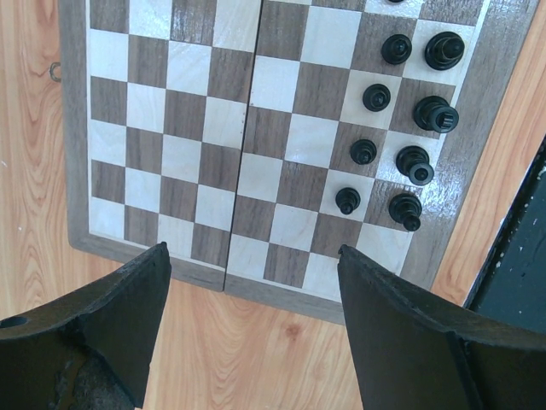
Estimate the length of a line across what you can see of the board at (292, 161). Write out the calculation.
Actual size ≈ 27.3 cm
Opposite edges: (84, 161), (477, 161)
Size in pixels = 477 - 84 = 393 px
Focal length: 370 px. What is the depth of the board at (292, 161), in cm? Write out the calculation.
Distance = focal length × actual size / size in pixels = 370 × 27.3 / 393 = 25.7 cm
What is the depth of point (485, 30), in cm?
19.4
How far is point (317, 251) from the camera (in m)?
0.26
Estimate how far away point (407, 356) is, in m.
0.08
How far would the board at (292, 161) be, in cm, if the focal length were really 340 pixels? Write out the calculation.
Distance = focal length × actual size / size in pixels = 340 × 27.3 / 393 = 23.6 cm
